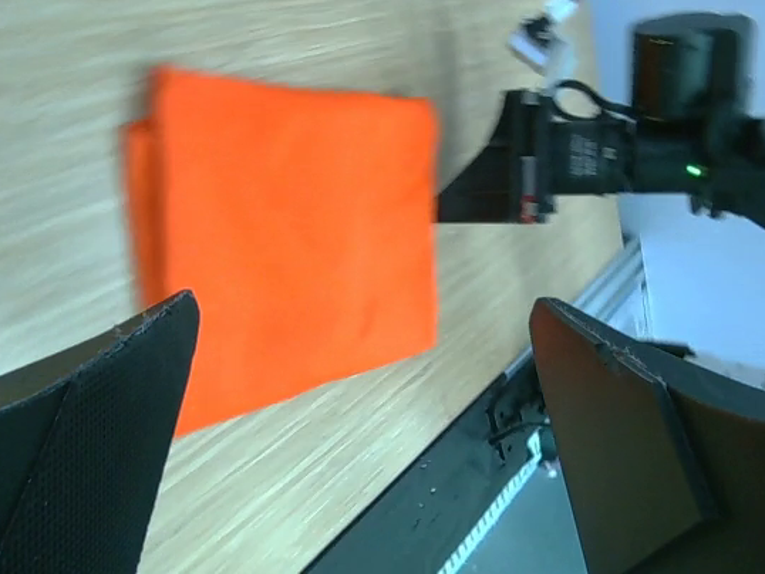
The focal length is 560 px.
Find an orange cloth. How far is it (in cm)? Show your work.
Location: (280, 201)
Opposite edges: (278, 399), (281, 85)
Apparent size = sqrt((281 - 278)**2 + (399 - 85)**2) = 314 px
Real size ~ 19.4 cm
Depth = focal length * real size / apparent size = 560 * 19.4 / 314 = 34.6 cm
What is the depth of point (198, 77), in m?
0.308
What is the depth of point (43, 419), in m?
0.079
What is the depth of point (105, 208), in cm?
29.1
